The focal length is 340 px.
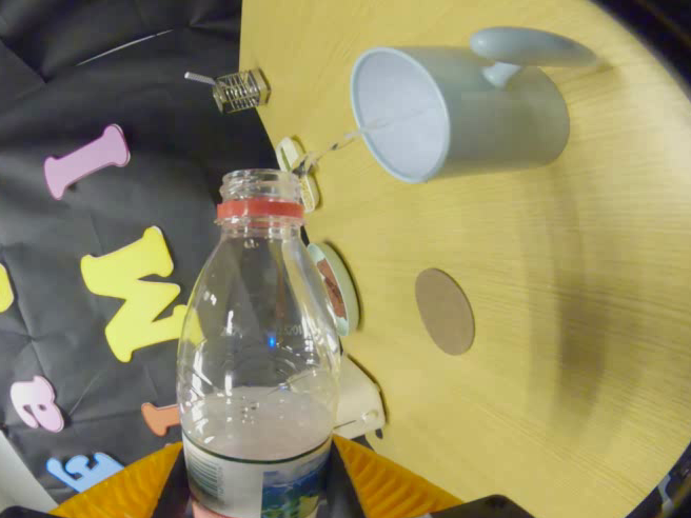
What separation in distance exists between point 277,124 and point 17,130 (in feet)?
2.963

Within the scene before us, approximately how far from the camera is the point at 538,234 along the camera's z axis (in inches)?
8.48

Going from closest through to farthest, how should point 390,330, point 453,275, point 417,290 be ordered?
point 453,275 → point 417,290 → point 390,330

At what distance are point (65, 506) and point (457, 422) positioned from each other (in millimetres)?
441

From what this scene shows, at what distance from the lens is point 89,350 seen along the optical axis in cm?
76.6

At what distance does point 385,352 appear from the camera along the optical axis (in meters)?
0.573

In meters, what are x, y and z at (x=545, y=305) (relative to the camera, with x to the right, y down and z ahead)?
(0.153, 0.031, 0.226)

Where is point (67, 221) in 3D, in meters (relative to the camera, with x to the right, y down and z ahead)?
(-0.766, -0.159, 0.747)

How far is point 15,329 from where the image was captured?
695 mm

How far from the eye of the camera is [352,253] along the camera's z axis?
58.5cm

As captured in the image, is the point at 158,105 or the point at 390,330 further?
the point at 158,105

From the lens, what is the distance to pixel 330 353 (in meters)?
0.111

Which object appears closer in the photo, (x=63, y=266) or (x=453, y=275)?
(x=453, y=275)

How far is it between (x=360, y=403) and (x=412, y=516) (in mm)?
574

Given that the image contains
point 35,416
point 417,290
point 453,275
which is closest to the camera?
point 453,275

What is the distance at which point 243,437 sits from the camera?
89mm

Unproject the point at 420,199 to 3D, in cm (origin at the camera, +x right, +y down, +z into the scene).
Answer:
(8.3, -7.3, 36.0)

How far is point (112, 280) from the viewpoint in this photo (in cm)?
78.3

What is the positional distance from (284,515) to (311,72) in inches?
22.06

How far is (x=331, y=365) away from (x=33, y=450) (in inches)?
57.87

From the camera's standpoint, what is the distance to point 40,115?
693 mm

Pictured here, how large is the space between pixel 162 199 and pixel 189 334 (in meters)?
0.859

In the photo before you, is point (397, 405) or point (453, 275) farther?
point (397, 405)
